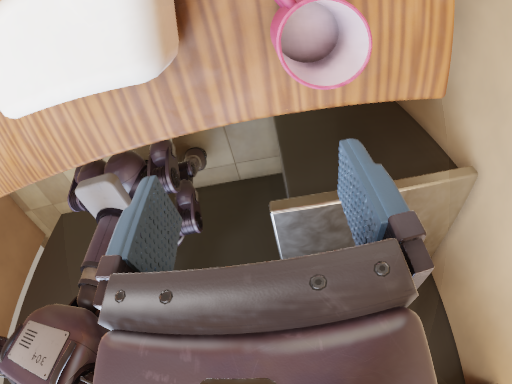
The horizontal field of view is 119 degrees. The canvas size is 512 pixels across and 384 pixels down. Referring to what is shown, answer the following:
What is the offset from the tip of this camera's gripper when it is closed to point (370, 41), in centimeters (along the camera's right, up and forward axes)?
(11.1, 13.8, 5.4)

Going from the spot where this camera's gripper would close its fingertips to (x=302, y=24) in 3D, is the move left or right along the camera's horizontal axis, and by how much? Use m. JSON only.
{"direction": "right", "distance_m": 0.058}

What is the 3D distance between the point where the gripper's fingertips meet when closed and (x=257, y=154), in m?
1.23

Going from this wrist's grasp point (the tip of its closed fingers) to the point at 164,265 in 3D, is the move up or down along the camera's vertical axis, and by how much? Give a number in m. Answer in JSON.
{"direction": "down", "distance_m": 0.041}

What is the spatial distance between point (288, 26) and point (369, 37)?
10.7 centimetres

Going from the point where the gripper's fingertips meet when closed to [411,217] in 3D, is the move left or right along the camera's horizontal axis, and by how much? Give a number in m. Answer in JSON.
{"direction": "right", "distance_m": 0.055}

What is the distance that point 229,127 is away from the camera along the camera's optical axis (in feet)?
3.98

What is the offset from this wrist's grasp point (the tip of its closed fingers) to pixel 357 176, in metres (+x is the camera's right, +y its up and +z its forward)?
(0.044, 0.002, -0.036)

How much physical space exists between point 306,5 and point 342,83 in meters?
0.11

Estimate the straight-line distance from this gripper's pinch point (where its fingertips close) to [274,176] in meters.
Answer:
1.30

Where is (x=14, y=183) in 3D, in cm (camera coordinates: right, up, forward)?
(-59.2, 2.1, 39.8)

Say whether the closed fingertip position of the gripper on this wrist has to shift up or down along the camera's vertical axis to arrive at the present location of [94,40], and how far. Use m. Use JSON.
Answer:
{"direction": "up", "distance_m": 0.129}

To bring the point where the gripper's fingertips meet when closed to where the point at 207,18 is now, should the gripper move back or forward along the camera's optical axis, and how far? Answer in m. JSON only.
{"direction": "forward", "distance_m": 0.110}

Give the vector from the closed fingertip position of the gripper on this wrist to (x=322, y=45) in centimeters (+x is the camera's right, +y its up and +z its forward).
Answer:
(8.6, 17.9, 13.2)

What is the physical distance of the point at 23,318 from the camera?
95.0cm

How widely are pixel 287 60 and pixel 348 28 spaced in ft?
0.27

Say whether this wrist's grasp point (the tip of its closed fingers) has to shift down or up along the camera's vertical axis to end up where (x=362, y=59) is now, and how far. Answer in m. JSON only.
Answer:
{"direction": "up", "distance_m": 0.128}

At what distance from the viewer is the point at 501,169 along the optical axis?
1.284ft

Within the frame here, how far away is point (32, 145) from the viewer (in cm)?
33.6

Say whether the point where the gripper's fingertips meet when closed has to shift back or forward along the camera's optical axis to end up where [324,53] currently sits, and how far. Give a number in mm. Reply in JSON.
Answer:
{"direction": "forward", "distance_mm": 140}
